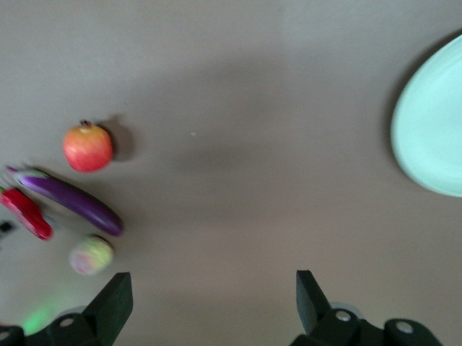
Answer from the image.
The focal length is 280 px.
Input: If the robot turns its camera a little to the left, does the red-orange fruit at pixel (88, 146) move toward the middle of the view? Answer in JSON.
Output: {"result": "yes"}
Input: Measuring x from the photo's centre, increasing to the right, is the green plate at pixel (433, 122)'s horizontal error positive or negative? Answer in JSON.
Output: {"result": "positive"}
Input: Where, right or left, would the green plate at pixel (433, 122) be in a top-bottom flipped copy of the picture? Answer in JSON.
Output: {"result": "right"}
